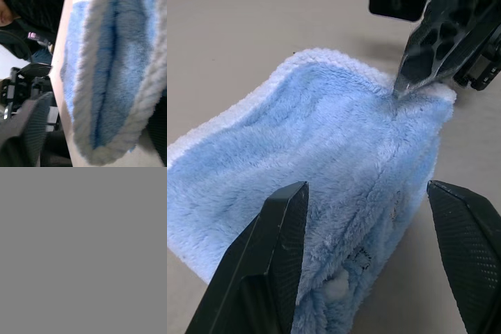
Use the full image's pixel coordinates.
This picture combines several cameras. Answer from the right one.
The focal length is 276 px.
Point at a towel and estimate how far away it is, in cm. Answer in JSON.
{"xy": [328, 174], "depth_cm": 13.4}
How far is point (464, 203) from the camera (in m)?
0.077
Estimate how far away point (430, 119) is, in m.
0.147
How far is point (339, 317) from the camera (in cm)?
10.1
